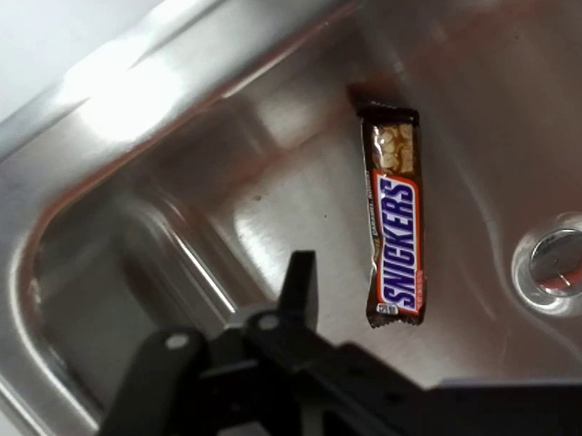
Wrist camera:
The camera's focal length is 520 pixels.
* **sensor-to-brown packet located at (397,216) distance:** 279 millimetres
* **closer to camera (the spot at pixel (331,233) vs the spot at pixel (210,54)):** the spot at pixel (210,54)
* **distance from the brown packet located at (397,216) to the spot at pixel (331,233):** 48 millimetres
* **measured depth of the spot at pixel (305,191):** 307 millimetres
